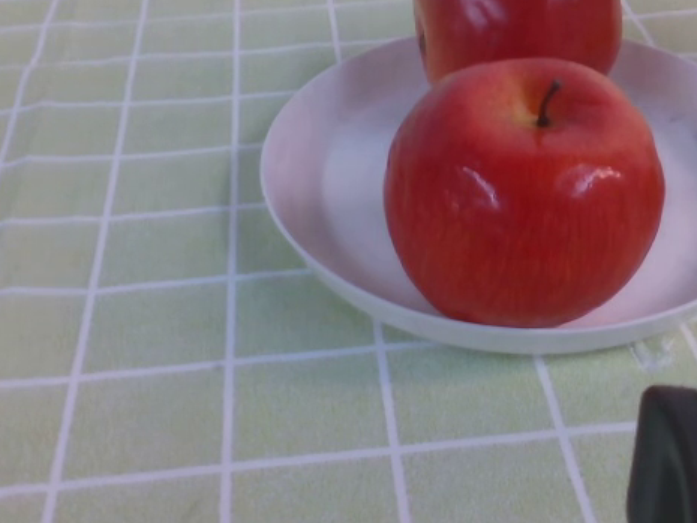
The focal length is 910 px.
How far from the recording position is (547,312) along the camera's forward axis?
258 mm

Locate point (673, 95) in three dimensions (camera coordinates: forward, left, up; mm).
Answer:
(370, -132, 67)

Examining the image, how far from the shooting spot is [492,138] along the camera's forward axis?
0.805ft

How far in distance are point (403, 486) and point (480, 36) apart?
158 mm

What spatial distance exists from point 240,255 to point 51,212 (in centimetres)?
8.2

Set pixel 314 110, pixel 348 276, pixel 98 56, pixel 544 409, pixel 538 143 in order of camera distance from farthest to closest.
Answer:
pixel 98 56 → pixel 314 110 → pixel 348 276 → pixel 544 409 → pixel 538 143

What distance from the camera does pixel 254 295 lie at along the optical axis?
1.025ft

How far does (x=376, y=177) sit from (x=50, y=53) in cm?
19.6

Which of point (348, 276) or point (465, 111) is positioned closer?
point (465, 111)

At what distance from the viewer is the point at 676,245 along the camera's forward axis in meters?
0.315

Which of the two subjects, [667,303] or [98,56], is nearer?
[667,303]

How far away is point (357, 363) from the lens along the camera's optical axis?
0.938 ft

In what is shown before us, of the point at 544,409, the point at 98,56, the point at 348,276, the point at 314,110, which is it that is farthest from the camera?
the point at 98,56

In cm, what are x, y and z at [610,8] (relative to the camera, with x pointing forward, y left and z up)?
(32.3, -9.3, 9.0)

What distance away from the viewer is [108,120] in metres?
0.401

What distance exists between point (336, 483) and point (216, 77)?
23.3 centimetres

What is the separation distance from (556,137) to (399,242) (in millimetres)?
56

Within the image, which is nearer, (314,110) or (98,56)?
(314,110)

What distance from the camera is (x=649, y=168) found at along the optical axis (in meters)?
0.250

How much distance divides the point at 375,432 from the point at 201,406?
0.177 feet

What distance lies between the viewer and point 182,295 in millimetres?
315

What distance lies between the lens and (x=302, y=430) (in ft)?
0.879

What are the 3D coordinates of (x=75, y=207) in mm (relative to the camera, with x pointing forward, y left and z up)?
(355, 105, 21)
